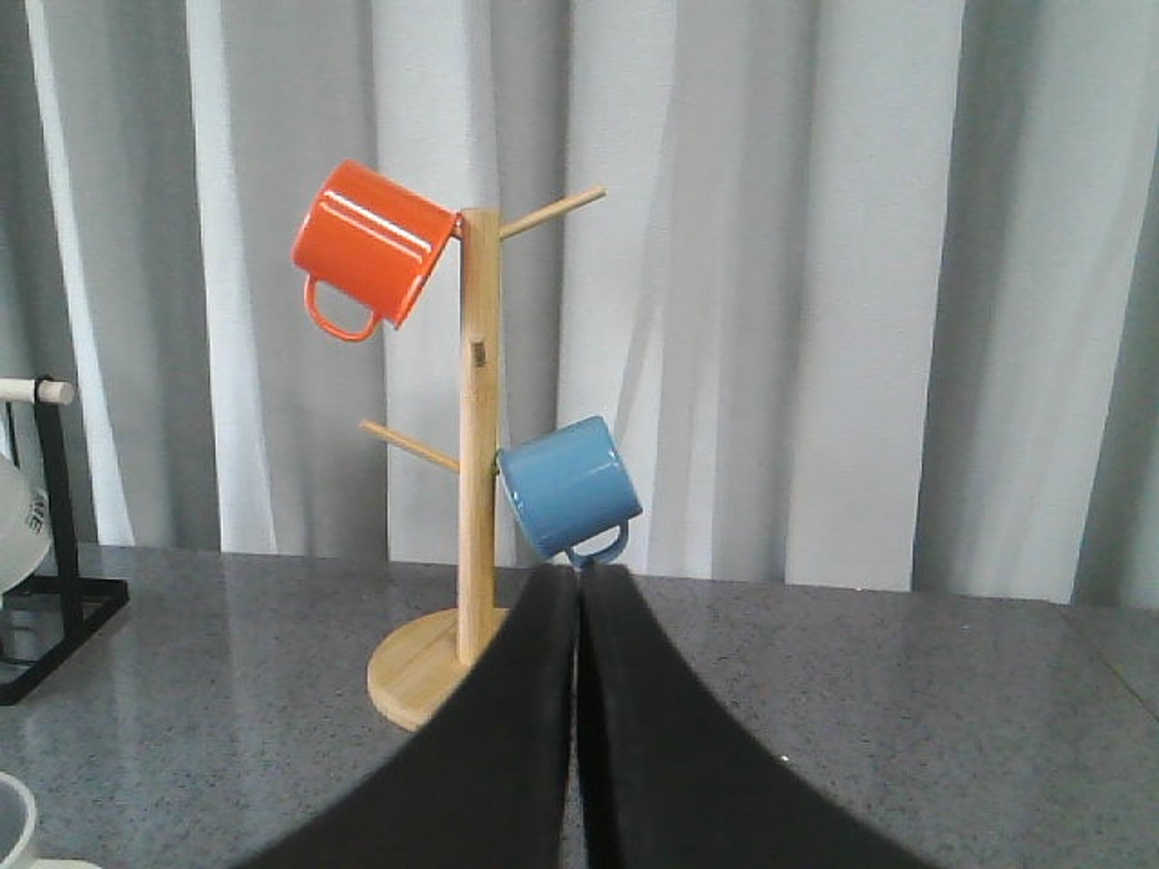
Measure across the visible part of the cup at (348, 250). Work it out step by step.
Physical span: about 6.6 cm
Edges: (302, 226), (421, 288)
Apparent span = sqrt((421 - 302)^2 + (288 - 226)^2) = 134 px
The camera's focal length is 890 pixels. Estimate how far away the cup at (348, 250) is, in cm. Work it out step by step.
Depth = focal length * physical span / apparent span = 890 * 6.6 / 134 = 43.8 cm
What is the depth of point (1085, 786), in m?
0.490
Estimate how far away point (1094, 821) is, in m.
0.464
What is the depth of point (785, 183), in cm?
63.0
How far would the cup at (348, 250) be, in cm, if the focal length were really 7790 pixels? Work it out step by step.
Depth = focal length * physical span / apparent span = 7790 * 6.6 / 134 = 383.7 cm
